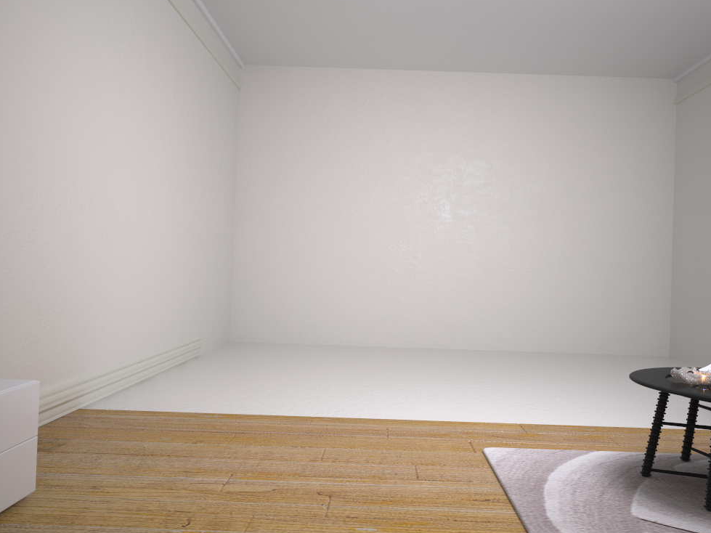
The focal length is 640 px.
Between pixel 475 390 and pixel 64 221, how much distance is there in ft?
9.87

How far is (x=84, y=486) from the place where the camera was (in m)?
2.50

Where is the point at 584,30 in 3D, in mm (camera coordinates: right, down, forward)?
(2162, -2236, 5986)

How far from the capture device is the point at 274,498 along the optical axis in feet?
7.90

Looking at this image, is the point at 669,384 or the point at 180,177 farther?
the point at 180,177

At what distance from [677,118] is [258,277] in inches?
204

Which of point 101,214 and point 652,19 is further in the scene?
point 652,19

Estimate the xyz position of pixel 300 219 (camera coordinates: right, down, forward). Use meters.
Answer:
(-0.64, -0.54, 7.48)

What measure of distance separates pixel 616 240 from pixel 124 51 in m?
5.55

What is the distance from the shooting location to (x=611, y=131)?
7.32 m

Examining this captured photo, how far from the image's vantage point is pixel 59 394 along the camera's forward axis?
3.54 meters

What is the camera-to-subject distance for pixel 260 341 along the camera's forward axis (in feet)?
24.6

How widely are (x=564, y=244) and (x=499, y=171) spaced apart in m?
1.14

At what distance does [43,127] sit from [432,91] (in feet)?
16.2

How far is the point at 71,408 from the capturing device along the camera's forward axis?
12.2 feet

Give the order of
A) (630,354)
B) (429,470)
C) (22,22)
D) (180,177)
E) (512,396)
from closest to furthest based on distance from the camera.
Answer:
(429,470) → (22,22) → (512,396) → (180,177) → (630,354)

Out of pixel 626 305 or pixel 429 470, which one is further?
pixel 626 305

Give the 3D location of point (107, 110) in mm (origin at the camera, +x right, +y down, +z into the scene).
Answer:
(-1538, -969, 4065)

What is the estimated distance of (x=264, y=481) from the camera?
2.60 m

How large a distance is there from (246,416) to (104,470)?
1.10 meters

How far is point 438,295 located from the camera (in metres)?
7.40

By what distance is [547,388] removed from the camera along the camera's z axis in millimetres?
4940

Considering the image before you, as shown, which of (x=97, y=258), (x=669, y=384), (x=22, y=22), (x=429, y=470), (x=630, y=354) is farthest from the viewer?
(x=630, y=354)
